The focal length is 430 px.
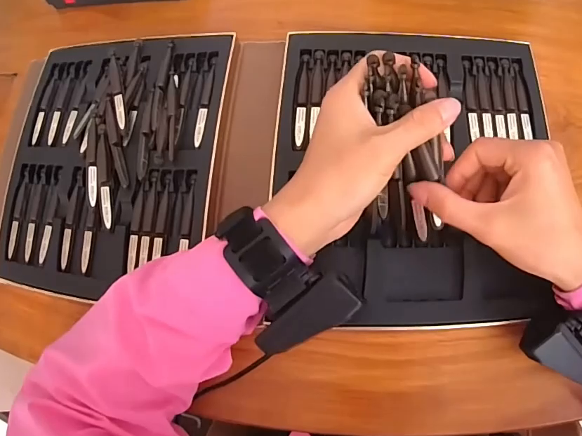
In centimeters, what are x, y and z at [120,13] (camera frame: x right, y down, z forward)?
(-19.9, -21.4, 41.6)

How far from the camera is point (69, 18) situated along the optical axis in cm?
42.7

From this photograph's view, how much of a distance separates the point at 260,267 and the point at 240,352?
0.081 meters

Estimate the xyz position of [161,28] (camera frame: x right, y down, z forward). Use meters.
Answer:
(-0.140, -0.187, 0.402)

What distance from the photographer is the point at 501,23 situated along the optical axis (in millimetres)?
356

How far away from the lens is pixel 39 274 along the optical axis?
32.7 cm

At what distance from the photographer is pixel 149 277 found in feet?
0.851

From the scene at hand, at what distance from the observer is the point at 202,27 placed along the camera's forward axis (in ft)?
1.288

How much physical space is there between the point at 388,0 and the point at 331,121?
0.210 m

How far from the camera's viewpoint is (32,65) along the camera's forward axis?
0.408 metres

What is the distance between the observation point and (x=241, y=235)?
24.8cm

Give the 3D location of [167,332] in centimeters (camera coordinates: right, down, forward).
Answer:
(-7.4, 6.9, 24.5)

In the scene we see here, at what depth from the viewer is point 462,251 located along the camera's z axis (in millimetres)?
298

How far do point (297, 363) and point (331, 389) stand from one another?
0.102 feet

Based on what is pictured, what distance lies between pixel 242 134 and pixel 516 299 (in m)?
0.254

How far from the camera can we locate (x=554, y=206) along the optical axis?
0.222m
